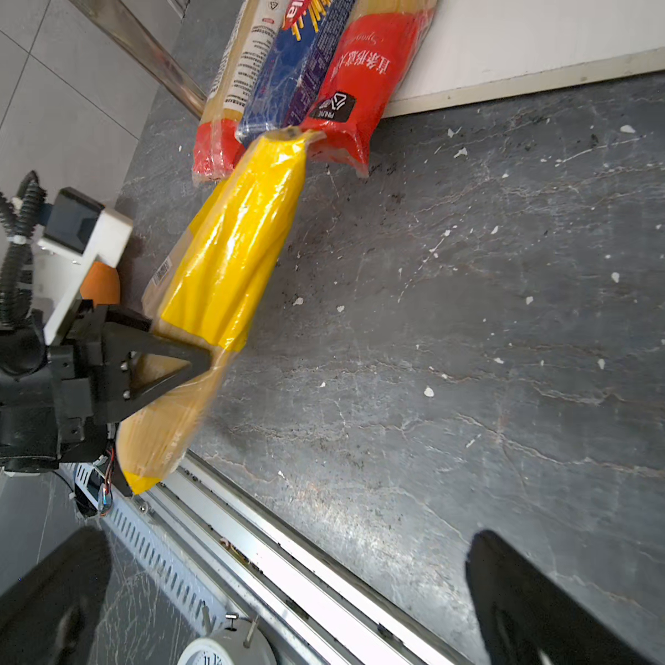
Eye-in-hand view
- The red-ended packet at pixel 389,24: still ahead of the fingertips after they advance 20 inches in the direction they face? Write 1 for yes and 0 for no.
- 0
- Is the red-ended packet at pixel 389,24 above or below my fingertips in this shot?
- above
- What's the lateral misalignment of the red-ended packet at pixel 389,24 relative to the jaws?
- 3.2 inches right
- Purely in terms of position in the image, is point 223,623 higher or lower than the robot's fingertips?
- lower
